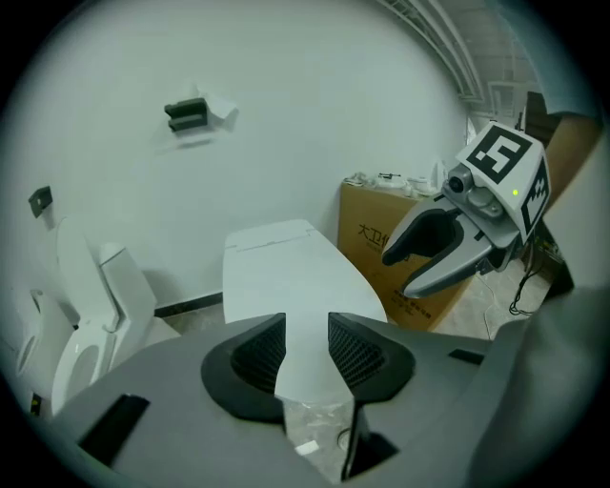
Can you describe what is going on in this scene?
A gripper camera looks into a pale-walled room with white toilets on the floor, one of them straight ahead with its lid closed. On the right, a person's arm is near a second gripper that carries black and white square markers. Behind that gripper is a big container with small items resting on top.
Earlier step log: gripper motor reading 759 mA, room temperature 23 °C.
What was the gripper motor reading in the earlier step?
The gripper motor reading was 759 mA.
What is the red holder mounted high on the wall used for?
The holder on the wall is black, not red; it seems to hold paper.
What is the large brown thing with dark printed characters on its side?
A cardboard box
Depth ordering question: pixel [259, 335] in front of the wall near [315, 115] relative to the camera?
Yes.
